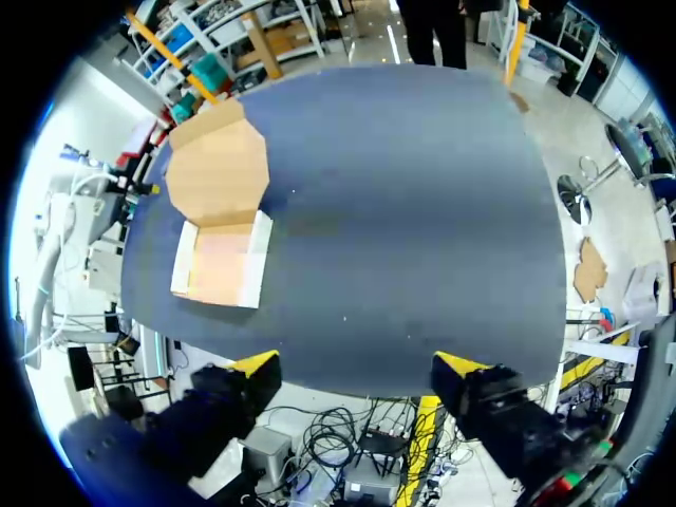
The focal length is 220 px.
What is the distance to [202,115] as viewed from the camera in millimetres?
215

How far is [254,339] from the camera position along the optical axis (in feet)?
1.016

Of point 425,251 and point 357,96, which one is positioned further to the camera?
point 357,96

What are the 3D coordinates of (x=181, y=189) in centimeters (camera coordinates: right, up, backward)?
(-31.7, 15.0, -29.5)

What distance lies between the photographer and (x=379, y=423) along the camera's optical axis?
83.7 centimetres

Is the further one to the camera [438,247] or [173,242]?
[173,242]

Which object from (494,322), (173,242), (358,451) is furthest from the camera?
(358,451)

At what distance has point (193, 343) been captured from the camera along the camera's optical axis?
1.104ft

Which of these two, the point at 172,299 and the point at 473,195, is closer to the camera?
the point at 473,195

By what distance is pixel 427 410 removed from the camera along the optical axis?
858 millimetres

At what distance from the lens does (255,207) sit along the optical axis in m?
0.297

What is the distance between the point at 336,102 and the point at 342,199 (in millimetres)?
252

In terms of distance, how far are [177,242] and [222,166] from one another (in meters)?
0.260

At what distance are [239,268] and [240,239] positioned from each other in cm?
5.2

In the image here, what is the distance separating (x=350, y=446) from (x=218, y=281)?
0.972 m

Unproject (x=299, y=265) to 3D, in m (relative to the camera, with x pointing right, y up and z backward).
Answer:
(-0.078, 0.008, -0.314)

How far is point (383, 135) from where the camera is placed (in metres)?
0.329

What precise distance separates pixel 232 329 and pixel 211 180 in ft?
0.807

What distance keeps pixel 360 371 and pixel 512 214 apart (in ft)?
1.049

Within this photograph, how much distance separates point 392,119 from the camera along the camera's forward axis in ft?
1.092

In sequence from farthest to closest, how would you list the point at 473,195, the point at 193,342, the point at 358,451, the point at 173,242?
the point at 358,451 → the point at 173,242 → the point at 193,342 → the point at 473,195

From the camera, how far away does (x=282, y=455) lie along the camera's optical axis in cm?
75.4

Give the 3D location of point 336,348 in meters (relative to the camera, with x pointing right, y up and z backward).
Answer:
(-0.023, -0.103, -0.284)
